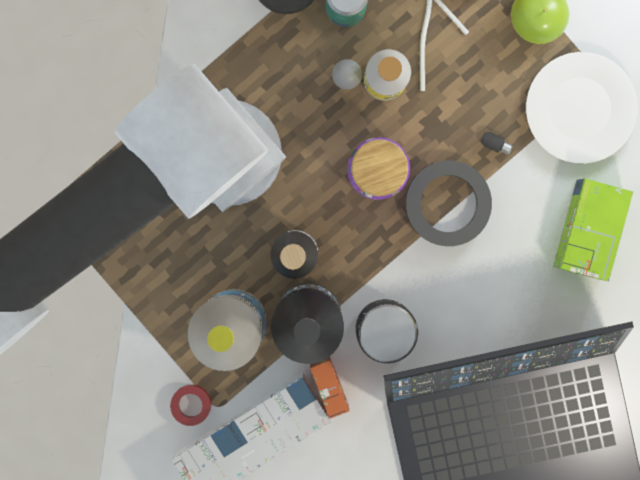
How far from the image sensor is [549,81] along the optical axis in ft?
7.157

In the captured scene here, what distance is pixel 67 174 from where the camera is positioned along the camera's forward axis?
2.981 meters

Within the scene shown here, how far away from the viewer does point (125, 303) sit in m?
2.197

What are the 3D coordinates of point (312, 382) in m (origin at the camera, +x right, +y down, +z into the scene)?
(-0.010, 0.192, 2.199)

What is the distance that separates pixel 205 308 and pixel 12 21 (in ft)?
3.956

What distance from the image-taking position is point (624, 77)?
2.175 meters

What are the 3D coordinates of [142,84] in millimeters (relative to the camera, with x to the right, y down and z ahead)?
(-323, -283, 2978)

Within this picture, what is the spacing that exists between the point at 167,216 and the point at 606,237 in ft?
1.908

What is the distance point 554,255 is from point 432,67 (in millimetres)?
301

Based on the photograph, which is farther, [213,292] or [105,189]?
[213,292]

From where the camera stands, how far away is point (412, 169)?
2.195 metres

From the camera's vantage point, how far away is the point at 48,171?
9.779ft

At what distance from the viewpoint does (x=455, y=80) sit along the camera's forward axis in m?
2.193

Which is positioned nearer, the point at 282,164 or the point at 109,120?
the point at 282,164

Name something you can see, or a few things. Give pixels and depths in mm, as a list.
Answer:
- plate (582, 107): 2189 mm
- bottle (307, 324): 1886 mm

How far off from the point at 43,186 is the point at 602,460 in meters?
1.249

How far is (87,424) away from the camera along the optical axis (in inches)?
117.62

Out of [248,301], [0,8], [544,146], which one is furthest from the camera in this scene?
[0,8]
